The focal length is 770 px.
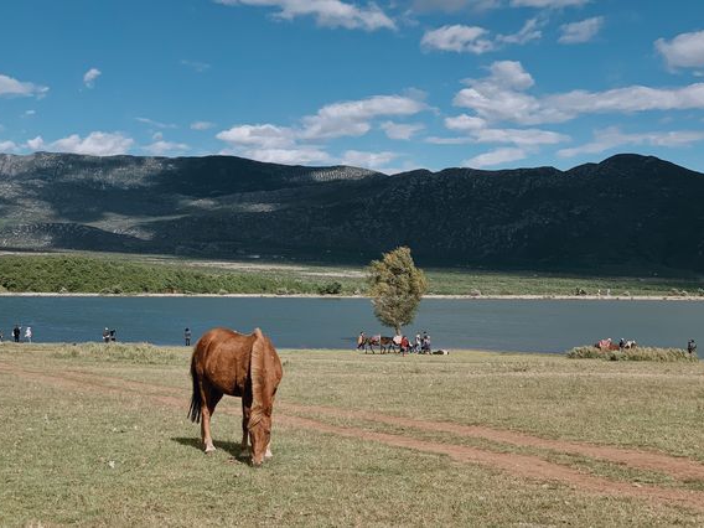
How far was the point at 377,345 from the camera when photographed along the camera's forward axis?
7298 centimetres

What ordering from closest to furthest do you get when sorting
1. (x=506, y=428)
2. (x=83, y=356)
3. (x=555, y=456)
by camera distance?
(x=555, y=456), (x=506, y=428), (x=83, y=356)

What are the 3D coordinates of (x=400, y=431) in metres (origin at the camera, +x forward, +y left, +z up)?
(23.73, -1.50, -5.15)

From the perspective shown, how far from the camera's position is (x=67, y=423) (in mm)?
22735

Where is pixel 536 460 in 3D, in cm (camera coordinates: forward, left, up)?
(1964, -468, -500)

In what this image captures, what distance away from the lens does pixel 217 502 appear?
15.0 meters

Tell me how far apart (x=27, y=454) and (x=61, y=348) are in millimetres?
35182

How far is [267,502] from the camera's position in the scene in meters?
15.0

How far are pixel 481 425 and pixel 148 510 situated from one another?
43.2ft

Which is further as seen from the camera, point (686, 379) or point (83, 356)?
point (83, 356)

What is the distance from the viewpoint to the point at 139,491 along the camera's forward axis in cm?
1558

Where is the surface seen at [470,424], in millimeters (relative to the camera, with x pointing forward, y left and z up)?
(25129, -3847, -5219)

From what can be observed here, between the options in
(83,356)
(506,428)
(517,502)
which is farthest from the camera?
(83,356)

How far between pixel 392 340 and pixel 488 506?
54.7m

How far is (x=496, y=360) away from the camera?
5454cm

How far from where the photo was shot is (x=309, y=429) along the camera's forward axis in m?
23.5

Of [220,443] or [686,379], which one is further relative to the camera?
[686,379]

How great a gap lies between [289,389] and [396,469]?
15.6 meters

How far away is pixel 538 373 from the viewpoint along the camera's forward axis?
133 ft

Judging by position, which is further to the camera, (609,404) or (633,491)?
(609,404)

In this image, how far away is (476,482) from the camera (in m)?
16.9

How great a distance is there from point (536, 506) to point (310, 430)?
949 cm

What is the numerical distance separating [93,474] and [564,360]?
4366 centimetres
